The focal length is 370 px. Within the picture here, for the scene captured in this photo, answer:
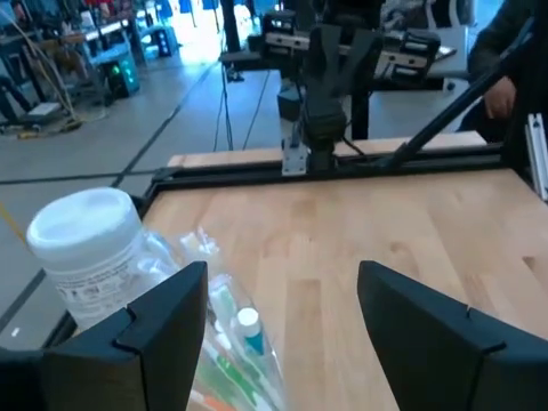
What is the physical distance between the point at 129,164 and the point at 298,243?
2.659 meters

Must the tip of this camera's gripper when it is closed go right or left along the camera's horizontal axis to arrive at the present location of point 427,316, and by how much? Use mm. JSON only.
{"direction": "right", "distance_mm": 28}

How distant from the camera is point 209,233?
0.665 m

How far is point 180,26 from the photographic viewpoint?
519.6 centimetres

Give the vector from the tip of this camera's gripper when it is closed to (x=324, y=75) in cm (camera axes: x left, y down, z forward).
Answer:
(-4.7, -14.7, 25.7)

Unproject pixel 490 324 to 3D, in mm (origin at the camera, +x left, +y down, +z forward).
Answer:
(-39, 22, 69)

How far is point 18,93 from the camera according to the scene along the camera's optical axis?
13.158ft

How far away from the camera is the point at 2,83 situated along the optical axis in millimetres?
3902

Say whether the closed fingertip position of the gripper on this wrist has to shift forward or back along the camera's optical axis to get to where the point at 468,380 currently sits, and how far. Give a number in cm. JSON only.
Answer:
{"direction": "back", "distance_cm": 4.7}

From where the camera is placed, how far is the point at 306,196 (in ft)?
2.403

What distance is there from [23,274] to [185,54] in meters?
4.420

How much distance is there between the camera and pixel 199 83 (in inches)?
185.50

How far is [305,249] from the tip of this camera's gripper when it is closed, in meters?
0.496

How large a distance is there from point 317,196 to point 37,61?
4.427 m

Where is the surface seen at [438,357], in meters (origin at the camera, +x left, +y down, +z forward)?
(-0.031, 0.028, 0.070)

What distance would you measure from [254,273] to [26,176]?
3.233 meters

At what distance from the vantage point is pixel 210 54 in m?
5.425

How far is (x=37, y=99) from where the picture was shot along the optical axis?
424.7 centimetres

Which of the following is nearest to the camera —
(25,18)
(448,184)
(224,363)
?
(224,363)

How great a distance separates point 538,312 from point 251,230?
16.42 inches

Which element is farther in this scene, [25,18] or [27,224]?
[25,18]

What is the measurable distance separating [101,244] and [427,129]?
0.621 meters

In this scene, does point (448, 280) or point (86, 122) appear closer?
point (448, 280)

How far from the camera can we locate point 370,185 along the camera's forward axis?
0.740 metres

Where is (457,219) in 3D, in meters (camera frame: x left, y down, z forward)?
(-0.297, 0.023, 0.623)

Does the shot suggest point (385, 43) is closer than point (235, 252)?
Yes

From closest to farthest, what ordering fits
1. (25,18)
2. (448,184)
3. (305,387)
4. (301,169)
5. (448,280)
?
(305,387), (448,280), (448,184), (301,169), (25,18)
